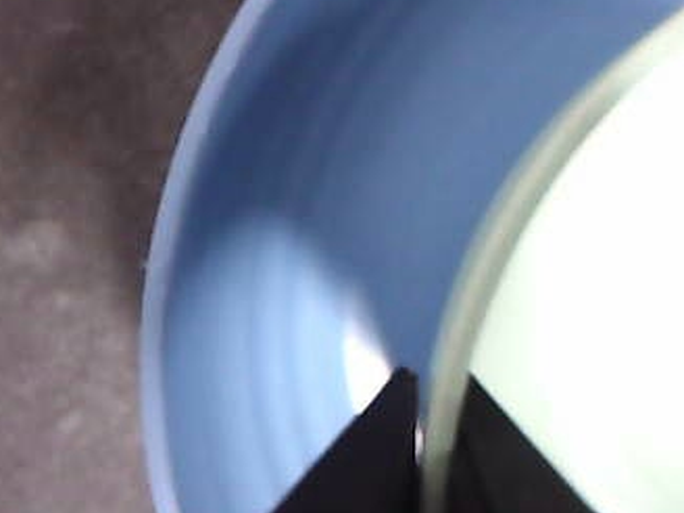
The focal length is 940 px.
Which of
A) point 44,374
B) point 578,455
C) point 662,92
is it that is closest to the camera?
point 662,92

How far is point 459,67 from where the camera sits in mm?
156

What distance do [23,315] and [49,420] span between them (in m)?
0.018

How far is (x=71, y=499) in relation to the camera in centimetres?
17.1

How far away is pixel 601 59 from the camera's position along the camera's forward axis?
15.8cm

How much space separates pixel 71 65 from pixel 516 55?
0.238 ft

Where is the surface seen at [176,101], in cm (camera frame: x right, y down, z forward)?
(-2.7, -2.6, 15.7)

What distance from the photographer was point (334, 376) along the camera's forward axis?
0.540 ft

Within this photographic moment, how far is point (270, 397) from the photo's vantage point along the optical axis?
0.160 meters

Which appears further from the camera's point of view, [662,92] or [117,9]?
[117,9]

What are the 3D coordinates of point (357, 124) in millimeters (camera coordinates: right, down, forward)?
(2, -22, 153)

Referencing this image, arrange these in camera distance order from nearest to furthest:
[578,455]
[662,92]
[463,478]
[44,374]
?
[463,478] → [662,92] → [578,455] → [44,374]

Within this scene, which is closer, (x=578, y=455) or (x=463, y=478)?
(x=463, y=478)

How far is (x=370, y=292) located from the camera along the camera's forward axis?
163mm

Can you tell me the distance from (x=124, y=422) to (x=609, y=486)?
0.081 metres

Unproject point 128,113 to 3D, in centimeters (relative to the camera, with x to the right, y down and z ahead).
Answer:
(-3.5, -2.3, 15.7)

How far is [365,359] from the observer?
0.166m

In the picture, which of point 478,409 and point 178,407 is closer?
point 478,409

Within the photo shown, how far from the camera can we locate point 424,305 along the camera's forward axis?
0.165 metres

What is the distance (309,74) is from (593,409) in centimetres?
6.8

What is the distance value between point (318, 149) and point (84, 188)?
0.039m

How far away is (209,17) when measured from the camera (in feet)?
0.506

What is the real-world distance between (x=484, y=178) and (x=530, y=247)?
29mm
